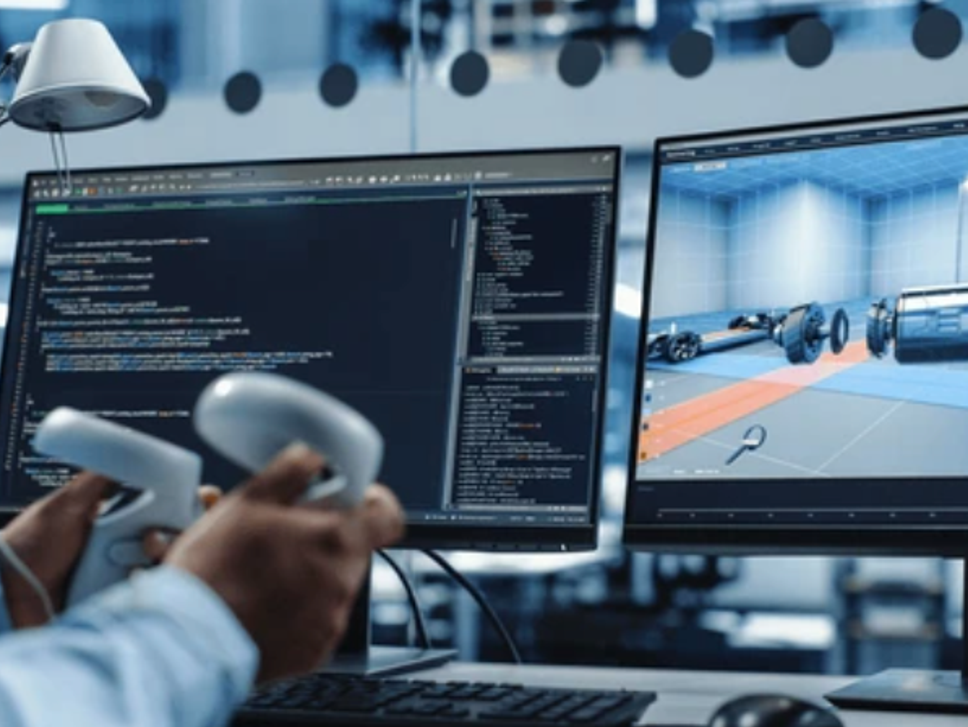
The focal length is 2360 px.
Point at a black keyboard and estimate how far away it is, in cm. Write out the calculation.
Location: (440, 711)
Edges: (239, 708), (641, 714)
Size in pixels = √((641 − 239)² + (714 − 708)²) = 402 px
Physical size ≈ 30.8 cm
Distance = focal length × physical size ÷ size in pixels = 2360 × 30.8 ÷ 402 = 180.8 cm
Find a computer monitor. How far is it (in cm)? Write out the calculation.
Location: (334, 318)
Edges: (13, 294), (607, 343)
Size in pixels = √((607 − 13)² + (343 − 294)²) = 596 px
Physical size ≈ 55.5 cm
Distance = focal length × physical size ÷ size in pixels = 2360 × 55.5 ÷ 596 = 219.8 cm
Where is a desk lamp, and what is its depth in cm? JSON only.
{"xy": [39, 103], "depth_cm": 243.6}
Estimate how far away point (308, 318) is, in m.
2.209
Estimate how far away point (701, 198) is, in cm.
214.2
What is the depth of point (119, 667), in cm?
136.9
